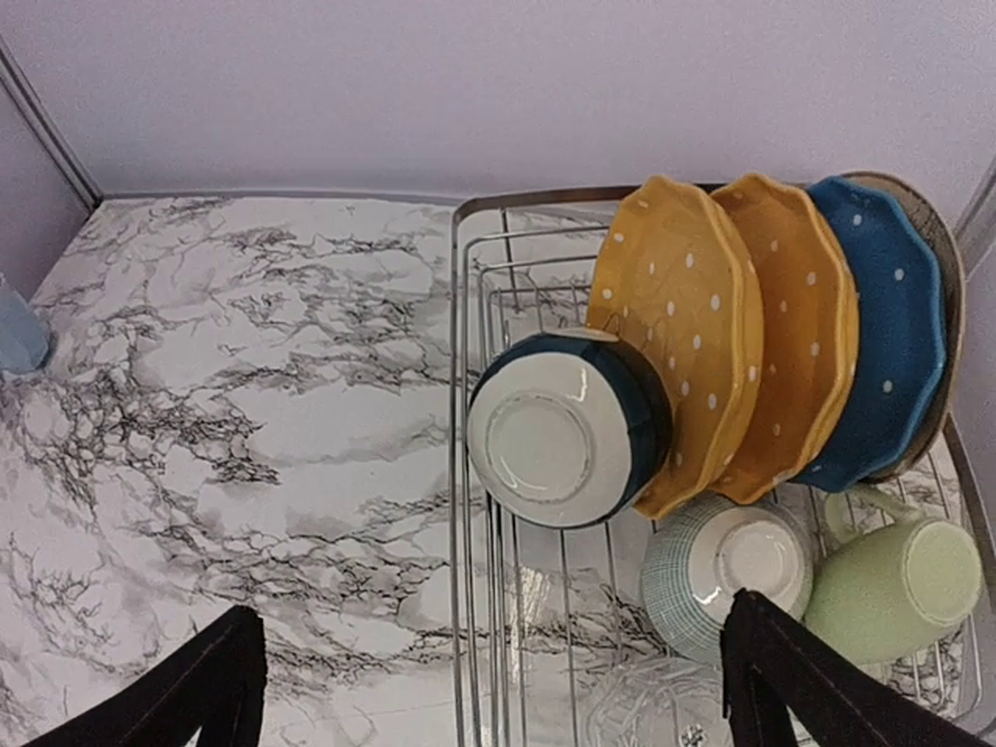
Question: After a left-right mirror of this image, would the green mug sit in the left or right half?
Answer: left

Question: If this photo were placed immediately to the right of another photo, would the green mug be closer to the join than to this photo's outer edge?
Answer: no

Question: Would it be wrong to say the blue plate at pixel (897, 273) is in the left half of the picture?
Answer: yes

